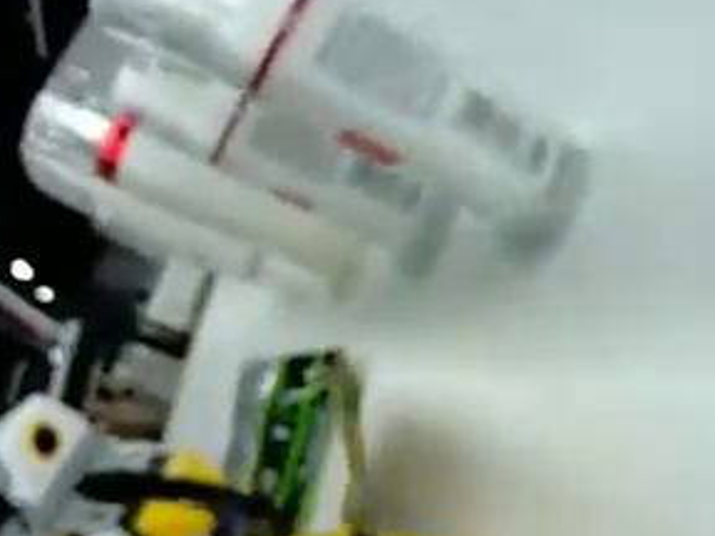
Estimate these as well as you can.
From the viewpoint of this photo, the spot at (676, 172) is 7.9 cm away.
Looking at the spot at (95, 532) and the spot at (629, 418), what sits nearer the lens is the spot at (629, 418).
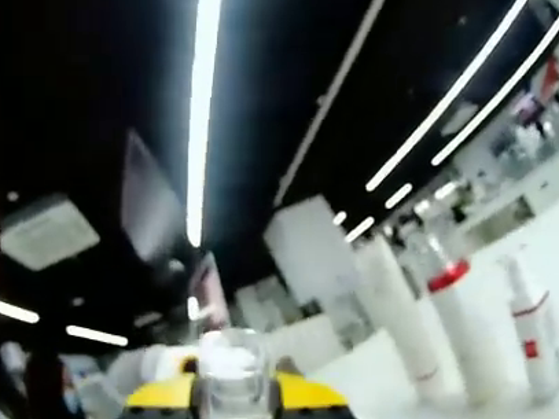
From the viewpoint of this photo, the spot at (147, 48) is 178.7 cm away.
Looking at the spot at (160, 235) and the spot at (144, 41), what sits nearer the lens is the spot at (160, 235).
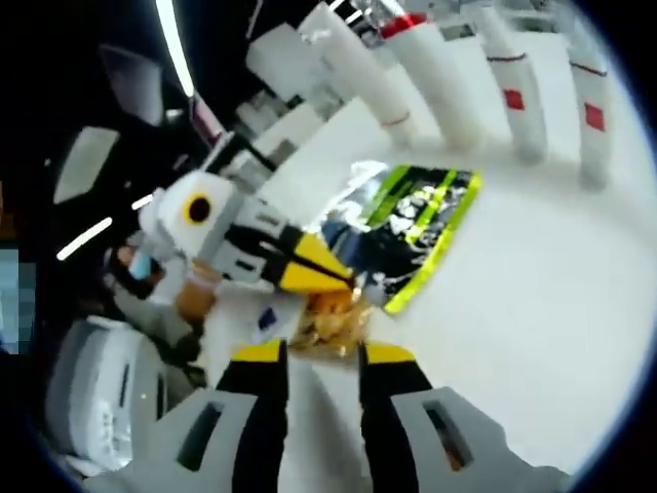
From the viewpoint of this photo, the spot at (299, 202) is 32.4 cm away.
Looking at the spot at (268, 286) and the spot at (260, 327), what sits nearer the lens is the spot at (268, 286).
